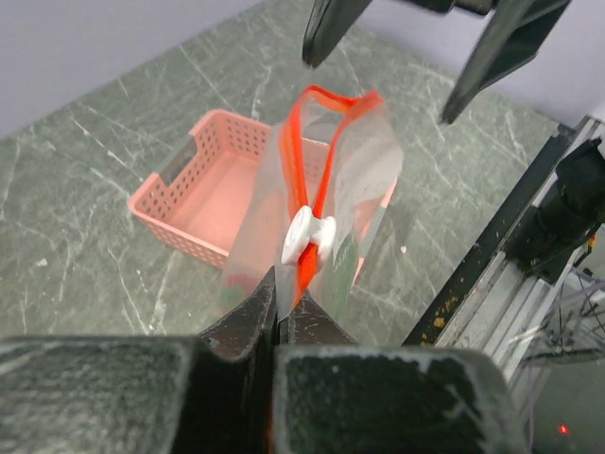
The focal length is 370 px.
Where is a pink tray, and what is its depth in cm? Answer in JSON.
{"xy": [192, 202], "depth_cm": 56.0}
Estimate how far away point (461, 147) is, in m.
0.639
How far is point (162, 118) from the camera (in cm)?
65.9
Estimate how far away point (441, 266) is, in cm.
51.4
